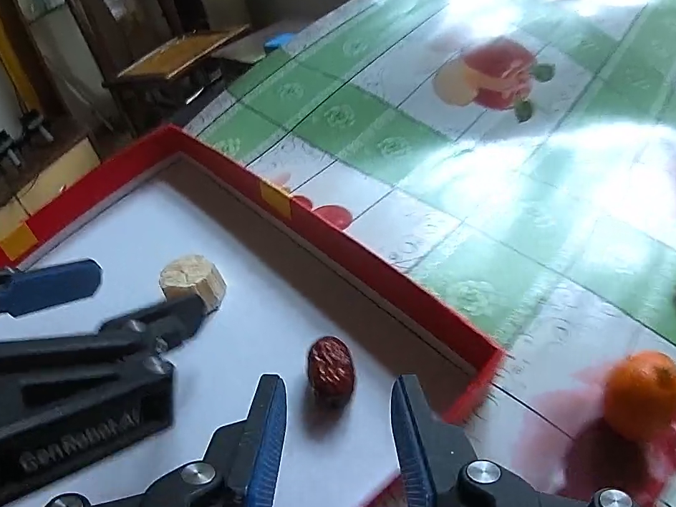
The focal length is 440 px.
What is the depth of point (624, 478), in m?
0.127
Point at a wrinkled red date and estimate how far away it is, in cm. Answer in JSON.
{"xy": [329, 359], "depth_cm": 16.0}
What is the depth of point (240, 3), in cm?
163.0
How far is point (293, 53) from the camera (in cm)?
32.9
